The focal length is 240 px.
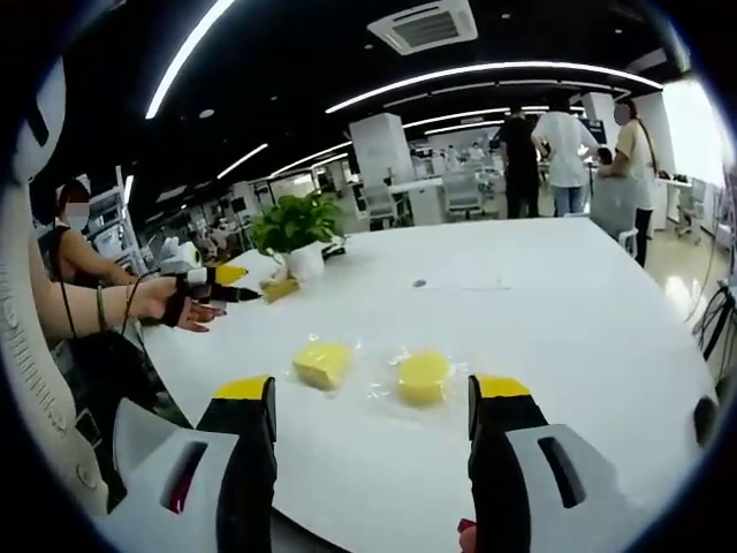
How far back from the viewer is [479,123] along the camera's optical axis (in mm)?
4869

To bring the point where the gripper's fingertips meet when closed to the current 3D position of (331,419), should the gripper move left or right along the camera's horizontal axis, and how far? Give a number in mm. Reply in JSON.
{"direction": "left", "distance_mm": 71}

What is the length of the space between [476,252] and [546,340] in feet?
1.484

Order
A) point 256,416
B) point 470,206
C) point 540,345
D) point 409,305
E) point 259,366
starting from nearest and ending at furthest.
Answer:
point 256,416 < point 540,345 < point 259,366 < point 409,305 < point 470,206

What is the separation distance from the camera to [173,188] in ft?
13.350

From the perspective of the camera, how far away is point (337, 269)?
3.051ft

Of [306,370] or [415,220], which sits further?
[415,220]

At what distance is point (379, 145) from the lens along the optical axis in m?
4.968

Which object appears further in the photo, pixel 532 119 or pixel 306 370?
pixel 532 119

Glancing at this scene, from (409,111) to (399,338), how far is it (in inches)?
251.47

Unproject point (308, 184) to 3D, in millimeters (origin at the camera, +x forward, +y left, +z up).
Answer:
(5285, 1442, 2039)

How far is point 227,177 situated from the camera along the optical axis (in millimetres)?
5086

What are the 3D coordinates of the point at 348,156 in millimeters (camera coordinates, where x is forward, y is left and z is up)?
(5188, 504, 2703)

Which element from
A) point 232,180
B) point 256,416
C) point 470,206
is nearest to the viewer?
point 256,416

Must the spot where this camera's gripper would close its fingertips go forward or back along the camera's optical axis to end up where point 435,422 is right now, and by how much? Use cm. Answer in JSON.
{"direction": "forward", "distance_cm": 14.9}

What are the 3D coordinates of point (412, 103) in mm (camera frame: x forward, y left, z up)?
(4715, -1016, 4031)

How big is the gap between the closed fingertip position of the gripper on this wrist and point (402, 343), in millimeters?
338

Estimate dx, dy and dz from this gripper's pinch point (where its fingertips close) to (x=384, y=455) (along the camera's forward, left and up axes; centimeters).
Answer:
(12.0, -0.7, -18.0)

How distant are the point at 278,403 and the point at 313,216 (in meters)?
0.632

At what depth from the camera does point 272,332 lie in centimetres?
60.8

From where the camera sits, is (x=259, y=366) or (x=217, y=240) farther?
(x=217, y=240)

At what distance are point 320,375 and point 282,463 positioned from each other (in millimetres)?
172

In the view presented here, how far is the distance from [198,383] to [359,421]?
0.434 m

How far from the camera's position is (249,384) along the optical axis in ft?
0.292

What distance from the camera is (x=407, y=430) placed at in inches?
10.92

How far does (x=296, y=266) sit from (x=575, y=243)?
0.992 m

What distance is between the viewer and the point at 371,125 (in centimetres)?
481.8
